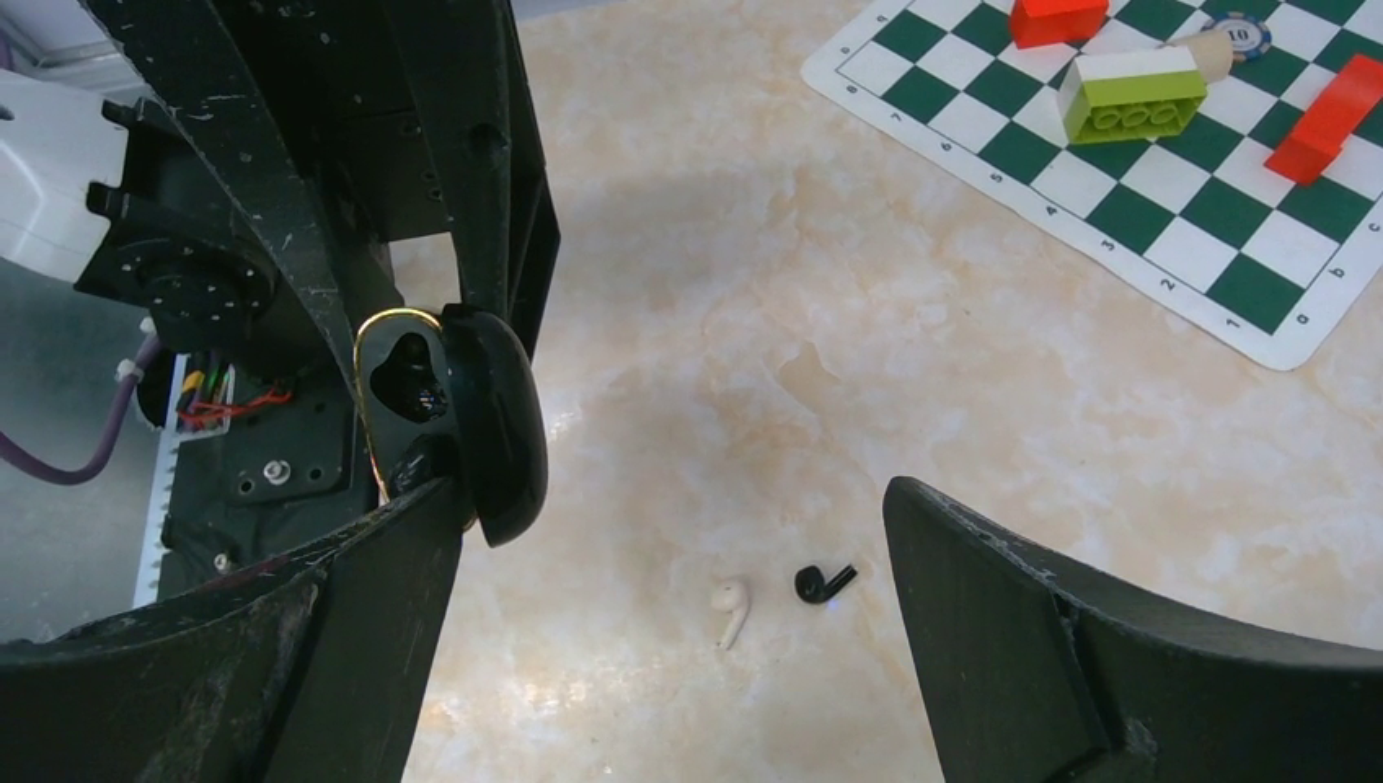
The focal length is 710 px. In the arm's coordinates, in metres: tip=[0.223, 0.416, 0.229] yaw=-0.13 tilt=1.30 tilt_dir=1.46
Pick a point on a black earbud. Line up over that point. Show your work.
Black earbud: at (819, 591)
Where the gripper would land: (714, 622)
Error right in the image ≈ 0.051 m
Error up in the image ≈ 0.012 m
Image right, in the arm's axes = (cos(yaw), sin(yaw)) = (cos(-0.13), sin(-0.13)) = (0.992, -0.130)
Image up, in the arm's axes = (-sin(yaw), cos(yaw)) = (0.130, 0.992)
Move = error right * image right + error up * image up = 0.051 * (0.992, -0.130) + 0.012 * (0.130, 0.992) = (0.052, 0.005) m
Target = tip + move = (0.223, 0.416) + (0.052, 0.005) = (0.275, 0.421) m
Distance to move = sqrt(0.052^2 + 0.005^2) = 0.052 m
Already lined up (within 0.02 m)? 0.052 >= 0.02, so no
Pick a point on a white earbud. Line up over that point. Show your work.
White earbud: at (733, 594)
Where the gripper would land: (714, 622)
Error right in the image ≈ 0.010 m
Error up in the image ≈ 0.011 m
Image right, in the arm's axes = (cos(yaw), sin(yaw)) = (cos(-0.13), sin(-0.13)) = (0.992, -0.130)
Image up, in the arm's axes = (-sin(yaw), cos(yaw)) = (0.130, 0.992)
Move = error right * image right + error up * image up = 0.010 * (0.992, -0.130) + 0.011 * (0.130, 0.992) = (0.011, 0.010) m
Target = tip + move = (0.223, 0.416) + (0.011, 0.010) = (0.234, 0.426) m
Distance to move = sqrt(0.011^2 + 0.010^2) = 0.015 m
Already lined up (within 0.02 m)? 0.015 < 0.02, so yes
